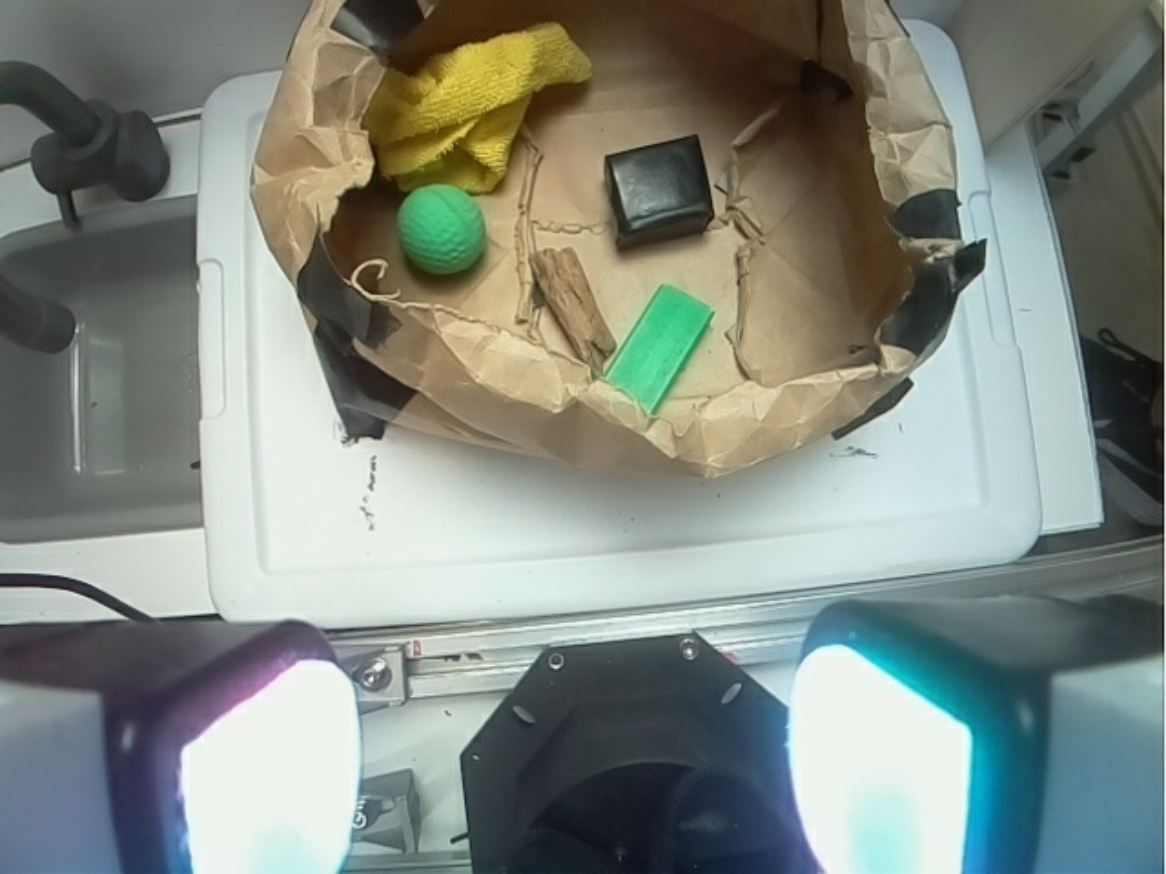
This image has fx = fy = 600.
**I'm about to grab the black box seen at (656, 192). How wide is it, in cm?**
Probably around 4.7 cm.

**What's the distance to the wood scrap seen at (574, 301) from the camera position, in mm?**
Somewhere near 280 mm.

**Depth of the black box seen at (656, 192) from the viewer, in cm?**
Estimated at 27.9 cm.

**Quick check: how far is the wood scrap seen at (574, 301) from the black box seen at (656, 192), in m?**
0.065 m or so.

